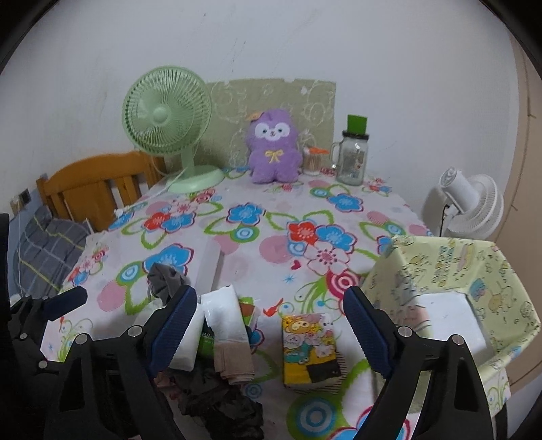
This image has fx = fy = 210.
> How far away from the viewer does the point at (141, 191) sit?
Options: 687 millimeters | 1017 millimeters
687 millimeters
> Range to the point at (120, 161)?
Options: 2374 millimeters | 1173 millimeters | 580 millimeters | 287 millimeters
580 millimeters
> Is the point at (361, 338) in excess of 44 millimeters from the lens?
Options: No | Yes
Yes
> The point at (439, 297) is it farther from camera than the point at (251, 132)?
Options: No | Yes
No
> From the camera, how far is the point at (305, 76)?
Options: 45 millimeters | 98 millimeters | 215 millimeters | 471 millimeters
471 millimeters
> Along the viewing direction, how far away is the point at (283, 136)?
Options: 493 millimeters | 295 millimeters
493 millimeters
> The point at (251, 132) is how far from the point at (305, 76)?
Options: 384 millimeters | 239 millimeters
239 millimeters
